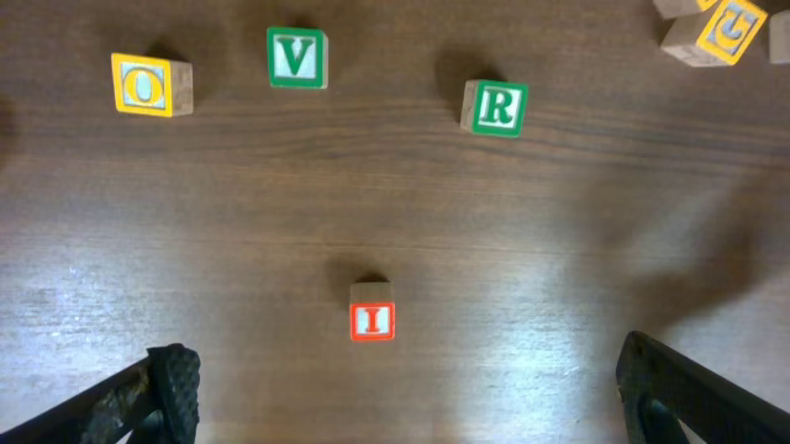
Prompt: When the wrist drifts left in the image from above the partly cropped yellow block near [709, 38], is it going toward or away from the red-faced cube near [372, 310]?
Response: Toward.

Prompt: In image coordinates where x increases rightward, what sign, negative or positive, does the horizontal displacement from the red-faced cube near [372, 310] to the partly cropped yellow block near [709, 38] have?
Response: Positive.

